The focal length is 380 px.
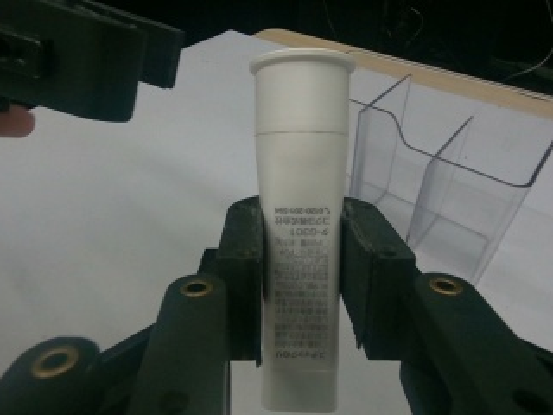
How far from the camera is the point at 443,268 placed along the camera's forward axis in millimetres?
219

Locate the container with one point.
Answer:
(455, 163)

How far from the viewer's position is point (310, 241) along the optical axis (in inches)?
3.14

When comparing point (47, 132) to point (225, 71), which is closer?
point (47, 132)

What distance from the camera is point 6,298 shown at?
23.4 centimetres

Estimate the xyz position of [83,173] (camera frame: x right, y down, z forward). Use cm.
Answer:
(-17.1, -3.0, 32.8)

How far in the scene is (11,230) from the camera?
27.8 cm

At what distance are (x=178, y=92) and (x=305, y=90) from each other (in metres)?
0.401

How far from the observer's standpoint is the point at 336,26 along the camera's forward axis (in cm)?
147.7

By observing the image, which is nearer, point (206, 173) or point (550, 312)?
point (550, 312)

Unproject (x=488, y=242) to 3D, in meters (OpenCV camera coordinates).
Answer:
(0.105, 0.018, 0.189)

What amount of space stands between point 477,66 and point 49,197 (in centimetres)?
166.3

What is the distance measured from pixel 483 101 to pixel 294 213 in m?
0.183

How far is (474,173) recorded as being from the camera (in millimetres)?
172

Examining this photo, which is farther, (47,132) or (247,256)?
(47,132)

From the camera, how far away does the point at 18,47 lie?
0.072 metres

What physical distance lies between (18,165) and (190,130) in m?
0.162

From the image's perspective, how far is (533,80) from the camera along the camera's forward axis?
1.568 metres
